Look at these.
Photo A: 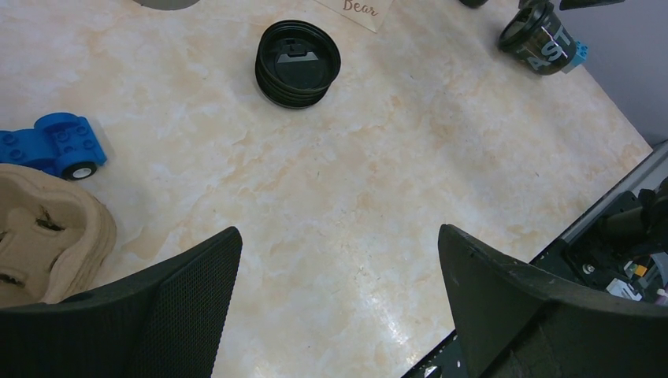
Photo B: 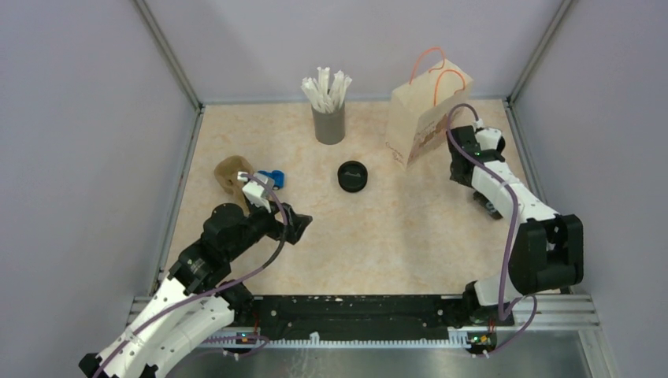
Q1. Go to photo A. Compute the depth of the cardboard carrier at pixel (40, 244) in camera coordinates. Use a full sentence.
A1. The cardboard carrier at pixel (40, 244) sits 10.5 inches from the camera.

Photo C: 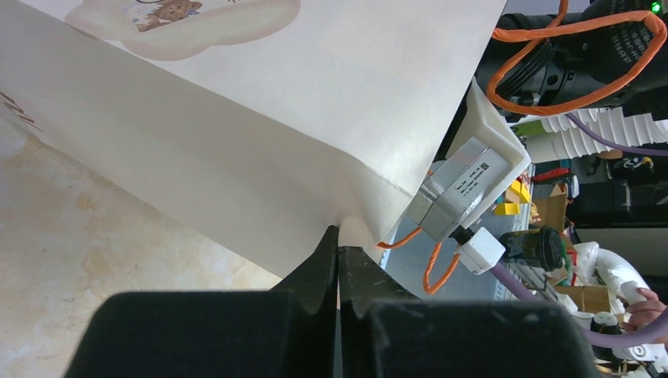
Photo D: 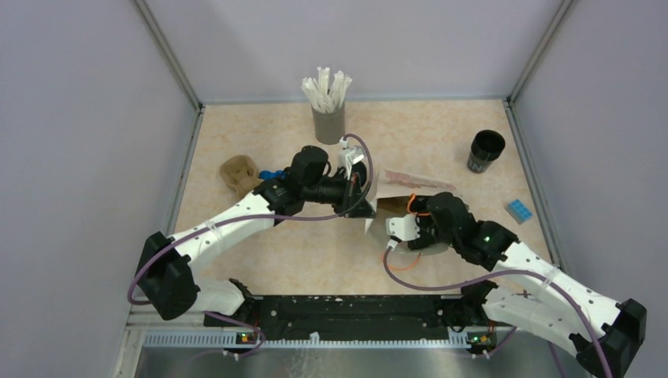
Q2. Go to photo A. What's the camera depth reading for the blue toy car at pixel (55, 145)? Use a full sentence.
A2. As far as I can tell, the blue toy car at pixel (55, 145) is 12.2 inches from the camera.

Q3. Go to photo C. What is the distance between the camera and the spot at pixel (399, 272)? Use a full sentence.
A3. Relative to the camera, the spot at pixel (399, 272) sits at a depth of 19.8 inches.

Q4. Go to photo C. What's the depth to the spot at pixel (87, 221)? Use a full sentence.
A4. The distance from the camera to the spot at pixel (87, 221) is 10.3 inches.

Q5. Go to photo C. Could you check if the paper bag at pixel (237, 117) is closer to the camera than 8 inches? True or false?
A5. true

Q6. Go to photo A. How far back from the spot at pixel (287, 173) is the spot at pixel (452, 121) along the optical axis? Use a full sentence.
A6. Taking the spot at pixel (287, 173) as the reference, the spot at pixel (452, 121) is farther away by 4.1 inches.

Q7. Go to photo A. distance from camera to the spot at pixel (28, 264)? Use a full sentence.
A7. The estimated depth of the spot at pixel (28, 264) from the camera is 10.2 inches.

